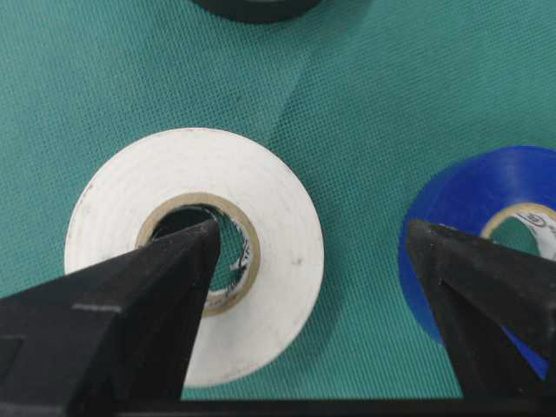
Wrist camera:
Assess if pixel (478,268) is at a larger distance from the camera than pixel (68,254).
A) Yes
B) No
B
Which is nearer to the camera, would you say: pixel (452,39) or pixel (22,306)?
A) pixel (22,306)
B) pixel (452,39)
A
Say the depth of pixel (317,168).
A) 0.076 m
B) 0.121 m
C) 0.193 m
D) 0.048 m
C
